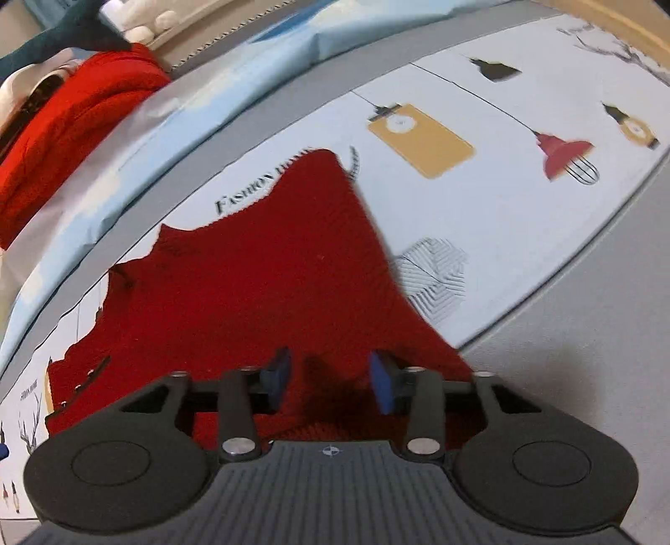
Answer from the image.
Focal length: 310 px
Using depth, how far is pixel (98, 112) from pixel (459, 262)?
650 mm
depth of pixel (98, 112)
407 mm
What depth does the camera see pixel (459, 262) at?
200 mm
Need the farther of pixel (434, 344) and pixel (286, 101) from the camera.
pixel (286, 101)
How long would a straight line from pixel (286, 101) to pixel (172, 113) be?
277 mm
